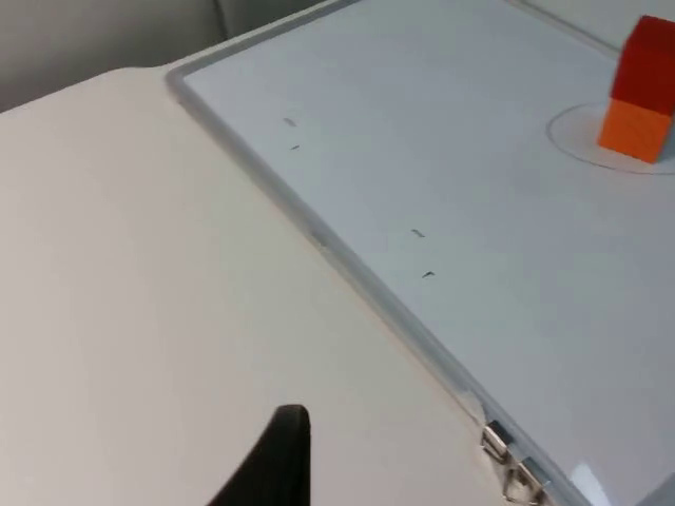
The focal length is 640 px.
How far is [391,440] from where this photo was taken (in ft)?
1.356

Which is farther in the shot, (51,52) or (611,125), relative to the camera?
(51,52)

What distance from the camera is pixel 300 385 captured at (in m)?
0.443

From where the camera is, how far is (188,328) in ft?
1.575

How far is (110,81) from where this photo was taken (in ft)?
2.274

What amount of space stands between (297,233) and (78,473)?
23.8 centimetres

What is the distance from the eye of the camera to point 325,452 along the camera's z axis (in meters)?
0.411

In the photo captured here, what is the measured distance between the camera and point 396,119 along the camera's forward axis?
0.612m

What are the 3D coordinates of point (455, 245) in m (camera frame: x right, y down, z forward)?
(0.090, -0.015, 0.508)

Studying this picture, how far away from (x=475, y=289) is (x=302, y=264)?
0.136m

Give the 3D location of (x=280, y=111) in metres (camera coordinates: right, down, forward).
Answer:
(-0.059, -0.150, 0.632)

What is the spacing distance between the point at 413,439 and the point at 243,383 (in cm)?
12.3

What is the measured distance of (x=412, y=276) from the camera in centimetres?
49.1

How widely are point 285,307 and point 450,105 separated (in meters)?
0.271

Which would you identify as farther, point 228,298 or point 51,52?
point 51,52

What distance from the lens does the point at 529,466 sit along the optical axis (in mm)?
394

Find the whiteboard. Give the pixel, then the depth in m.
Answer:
[443, 190], 0.547 m

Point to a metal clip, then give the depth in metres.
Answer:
(535, 475), 0.390 metres

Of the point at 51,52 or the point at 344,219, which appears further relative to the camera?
the point at 51,52
